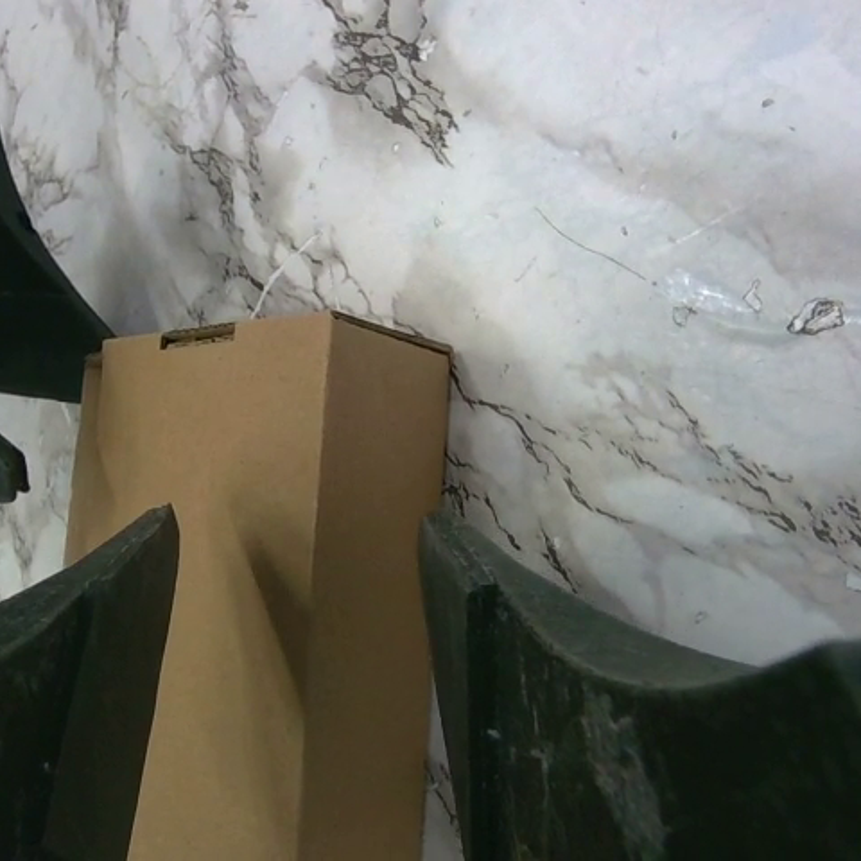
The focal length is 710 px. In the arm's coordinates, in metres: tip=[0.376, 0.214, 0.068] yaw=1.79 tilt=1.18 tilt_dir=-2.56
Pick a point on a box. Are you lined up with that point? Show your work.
Box: at (287, 434)
Spot straight below the gripper: (301, 520)
Offset right in the picture ≈ -0.003 m
Offset up in the picture ≈ 0.018 m
Picture right, in the arm's axes = (cos(yaw), sin(yaw)) = (cos(1.79), sin(1.79)) = (-0.217, 0.976)
Picture up, in the arm's axes = (-sin(yaw), cos(yaw)) = (-0.976, -0.217)
Move = offset right × picture right + offset up × picture up = -0.003 × (-0.217, 0.976) + 0.018 × (-0.976, -0.217) = (-0.017, -0.007) m
Goal = tip + move = (0.376, 0.214) + (-0.017, -0.007) = (0.359, 0.207) m
Length of the move = √((-0.017)² + (-0.007)²) = 0.018 m
Lined up (within 0.02 m)? 0.018 < 0.02, so yes
